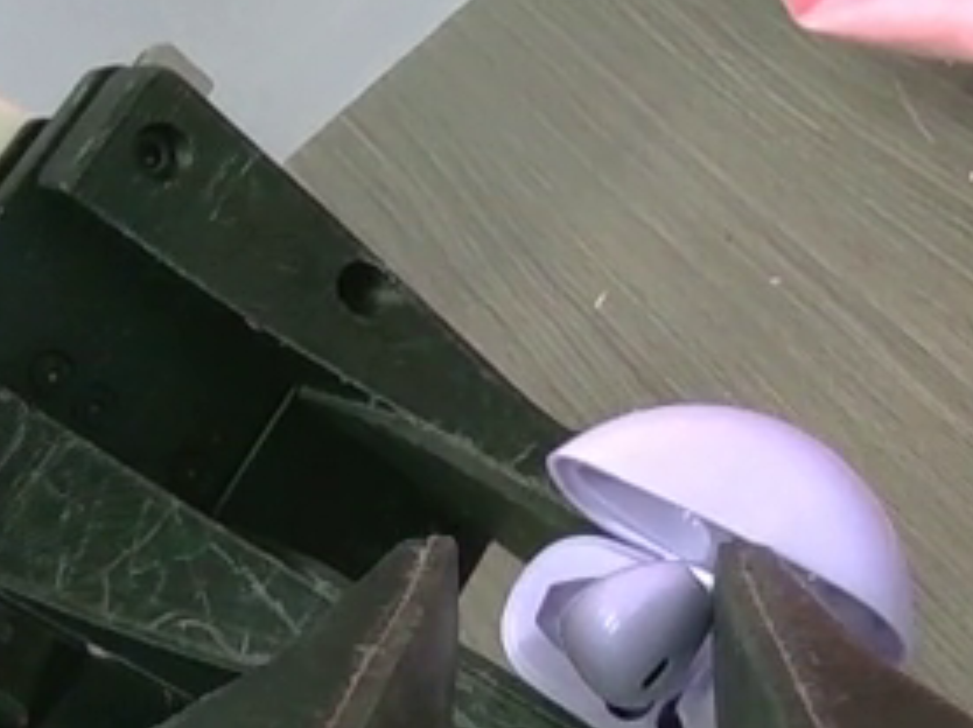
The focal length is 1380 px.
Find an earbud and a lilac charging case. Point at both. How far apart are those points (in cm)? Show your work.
Earbud: at (631, 635), depth: about 15.8 cm
Lilac charging case: at (677, 481), depth: about 15.2 cm
Gap across the image: about 1.9 cm
Depth gap = 15.8 - 15.2 = 0.6 cm
Straight-line distance = sqrt(gap across the image^2 + depth gap^2) = sqrt(1.9^2 + 0.6^2) = 2.0 cm
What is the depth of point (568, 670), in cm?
16.4
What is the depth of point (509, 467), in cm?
18.2
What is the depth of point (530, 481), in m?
0.182
